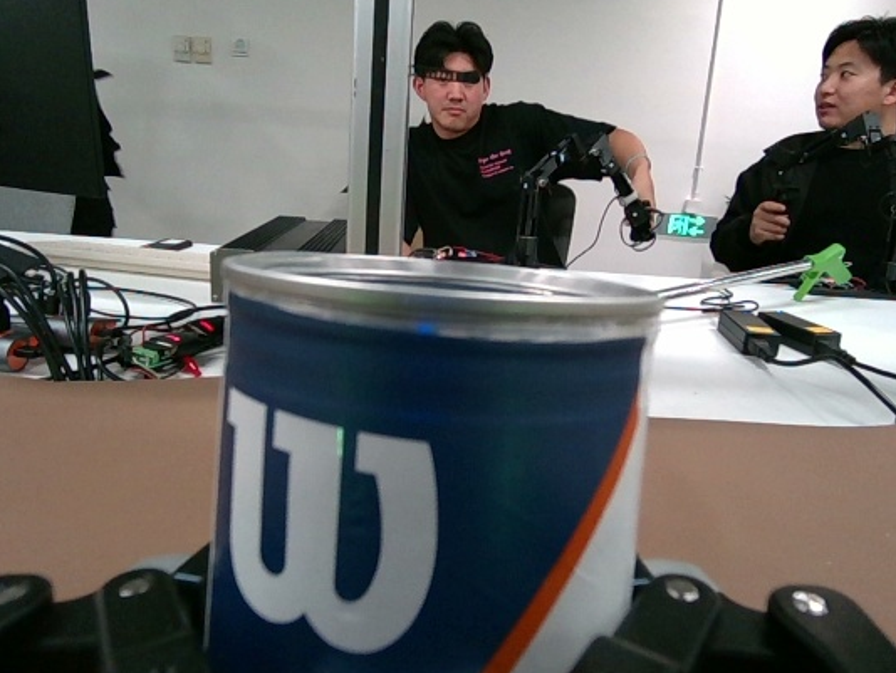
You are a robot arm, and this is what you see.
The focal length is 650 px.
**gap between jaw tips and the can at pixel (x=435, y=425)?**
90 millimeters

